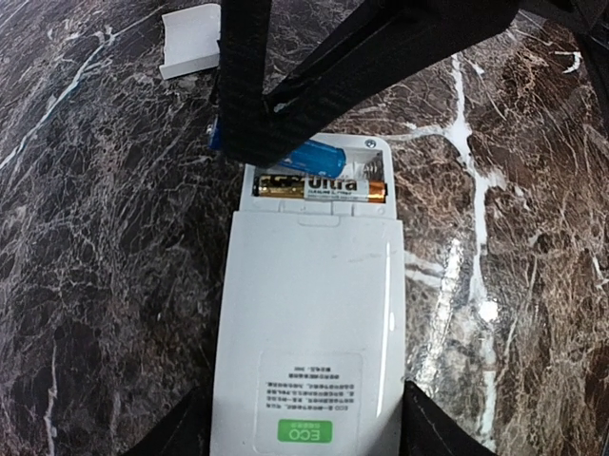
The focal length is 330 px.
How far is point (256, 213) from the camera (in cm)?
10.1
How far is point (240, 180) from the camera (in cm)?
12.5
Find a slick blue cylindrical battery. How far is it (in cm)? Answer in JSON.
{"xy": [322, 155], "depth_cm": 10.1}
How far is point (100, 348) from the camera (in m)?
0.102
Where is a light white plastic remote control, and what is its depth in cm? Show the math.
Position in the image: (309, 294)
Endpoints: (223, 294), (404, 294)
Apparent size = 404 − 223 = 181 px
Physical size ≈ 5.3 cm
Depth = focal length × physical size ÷ apparent size = 330 × 5.3 ÷ 181 = 9.7 cm
